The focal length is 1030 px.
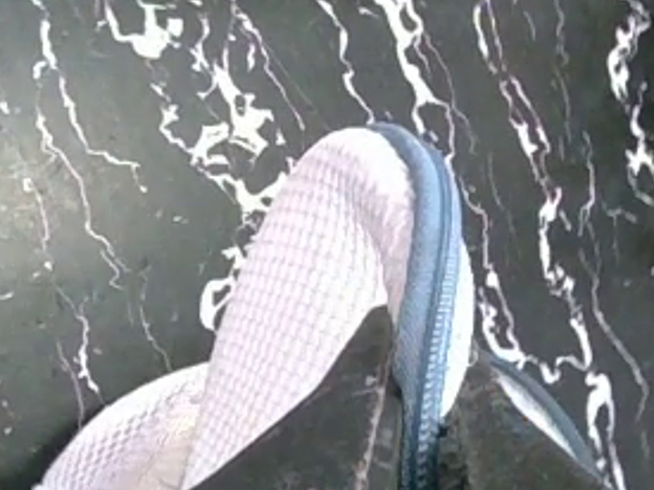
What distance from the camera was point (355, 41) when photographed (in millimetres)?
474

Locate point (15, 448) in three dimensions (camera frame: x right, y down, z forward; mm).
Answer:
(-106, 70, 370)

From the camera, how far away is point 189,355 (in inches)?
16.11

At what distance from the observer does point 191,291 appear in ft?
1.354

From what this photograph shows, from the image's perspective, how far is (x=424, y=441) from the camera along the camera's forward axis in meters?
0.097

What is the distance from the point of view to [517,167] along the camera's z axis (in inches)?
20.49

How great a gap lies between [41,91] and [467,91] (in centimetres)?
21.2

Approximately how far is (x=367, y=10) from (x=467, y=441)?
40.9cm

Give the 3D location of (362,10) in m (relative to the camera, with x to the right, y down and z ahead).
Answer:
(0.018, -0.110, 0.478)

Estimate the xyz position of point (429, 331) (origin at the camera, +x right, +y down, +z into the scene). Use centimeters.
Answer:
(1.2, 1.0, 12.0)

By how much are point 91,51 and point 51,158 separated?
1.81 inches

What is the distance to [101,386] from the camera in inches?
15.32

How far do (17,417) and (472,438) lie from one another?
0.307 metres

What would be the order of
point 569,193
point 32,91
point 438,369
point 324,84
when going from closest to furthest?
point 438,369, point 32,91, point 324,84, point 569,193

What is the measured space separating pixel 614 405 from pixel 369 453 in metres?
0.475

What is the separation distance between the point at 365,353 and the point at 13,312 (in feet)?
0.921

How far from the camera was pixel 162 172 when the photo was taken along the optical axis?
413 mm

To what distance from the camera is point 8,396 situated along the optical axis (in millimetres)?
370

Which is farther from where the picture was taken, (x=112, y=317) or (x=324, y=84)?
(x=324, y=84)

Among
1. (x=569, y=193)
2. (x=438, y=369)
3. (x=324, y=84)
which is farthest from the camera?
(x=569, y=193)

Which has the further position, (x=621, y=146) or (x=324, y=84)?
(x=621, y=146)

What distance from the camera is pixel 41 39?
1.290 ft
